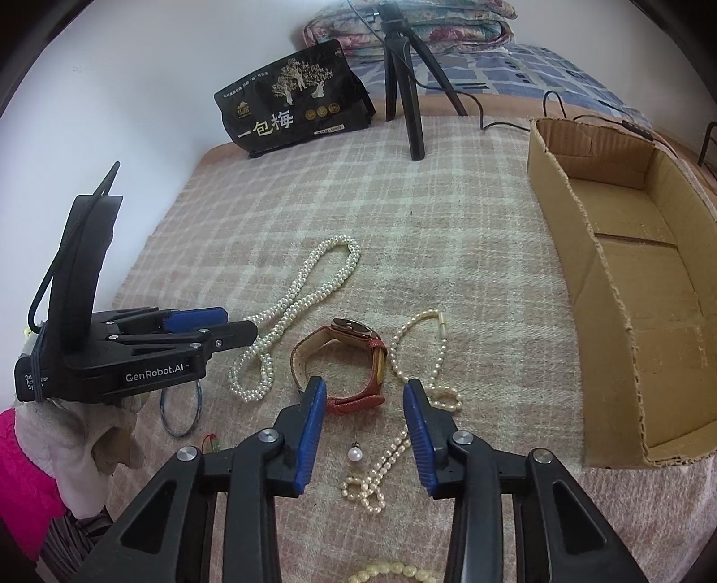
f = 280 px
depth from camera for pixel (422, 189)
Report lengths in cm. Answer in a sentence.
Seen from the camera, pixel (422, 189) lies at a depth of 23.4 cm.

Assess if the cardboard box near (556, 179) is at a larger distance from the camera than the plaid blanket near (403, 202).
Nope

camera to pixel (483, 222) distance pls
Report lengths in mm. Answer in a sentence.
The distance from the camera to pixel (483, 222) is 197 mm.

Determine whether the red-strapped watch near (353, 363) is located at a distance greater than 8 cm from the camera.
Yep

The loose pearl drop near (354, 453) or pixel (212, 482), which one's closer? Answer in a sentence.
Pixel (212, 482) and the loose pearl drop near (354, 453) differ in depth, and the closer of them is pixel (212, 482).

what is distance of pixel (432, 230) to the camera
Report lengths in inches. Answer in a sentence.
Pixel (432, 230) lies at roughly 8.2 in from the camera.

